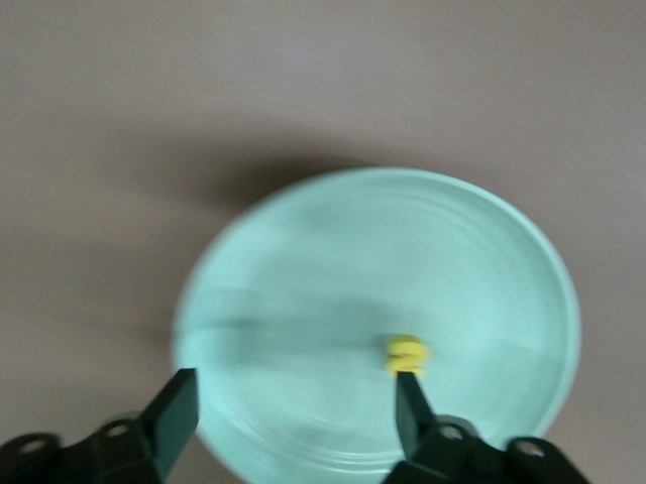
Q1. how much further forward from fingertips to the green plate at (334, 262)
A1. 3.7 centimetres in the pointing direction.

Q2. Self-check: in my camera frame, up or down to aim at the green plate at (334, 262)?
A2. Direction: up.

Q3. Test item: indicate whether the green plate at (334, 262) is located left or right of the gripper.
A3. Going by the photo, right.

